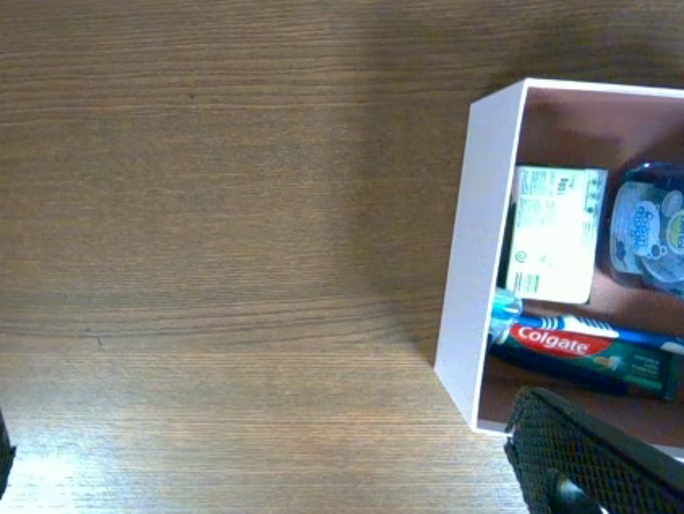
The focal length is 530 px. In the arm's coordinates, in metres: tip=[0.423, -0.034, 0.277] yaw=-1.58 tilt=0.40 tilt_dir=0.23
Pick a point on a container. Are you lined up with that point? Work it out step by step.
Container: at (469, 266)
Going straight down, the gripper lands at: (305, 254)
Error right in the image ≈ 0.101 m
Error up in the image ≈ 0.000 m
Image right, in the arm's axes = (cos(yaw), sin(yaw)) = (cos(-1.58), sin(-1.58)) = (-0.009, -1.000)
Image up, in the arm's axes = (-sin(yaw), cos(yaw)) = (1.000, -0.009)
Move = error right · image right + error up · image up = 0.101 · (-0.009, -1.000) + 0.000 · (1.000, -0.009) = (-0.001, -0.101) m
New position = tip + move = (0.423, -0.034) + (-0.001, -0.101) = (0.422, -0.135) m
Distance to move = √((-0.001)² + (-0.101)²) = 0.101 m
Lined up (within 0.02 m)? 0.101 ≥ 0.02, so no
